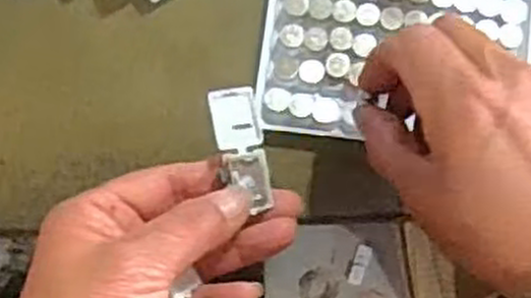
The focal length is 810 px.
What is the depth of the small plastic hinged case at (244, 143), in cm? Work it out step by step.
Opposite edges: (228, 89), (256, 216)
Real size ≈ 5.5 cm
Apparent size = √((256 - 228)² + (216 - 89)²) = 130 px
Distance from the camera = focal length × real size / apparent size = 810 × 5.5 / 130 = 34.3 cm
